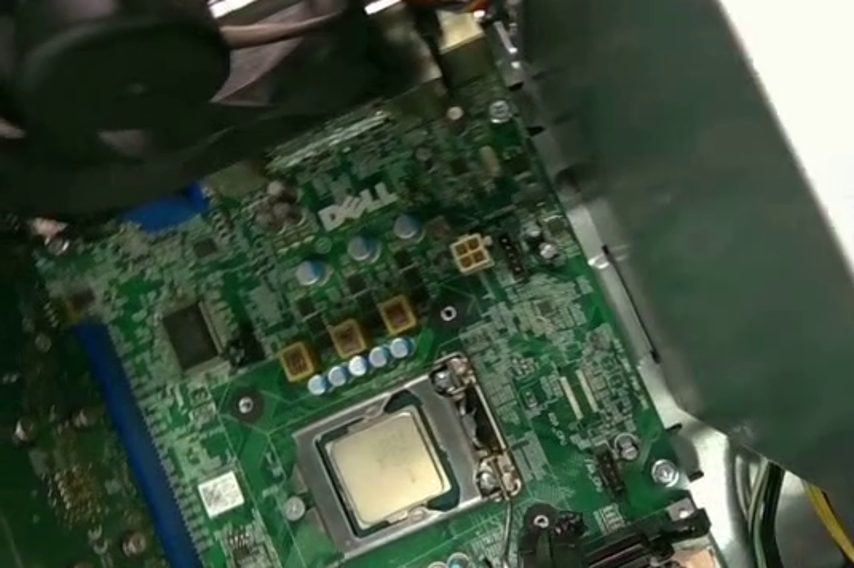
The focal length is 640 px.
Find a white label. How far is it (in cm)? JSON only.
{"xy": [221, 495], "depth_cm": 21.1}
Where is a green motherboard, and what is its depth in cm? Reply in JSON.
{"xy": [374, 356], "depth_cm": 20.4}
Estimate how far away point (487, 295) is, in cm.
21.3
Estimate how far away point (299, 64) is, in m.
0.154
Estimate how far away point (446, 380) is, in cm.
21.0
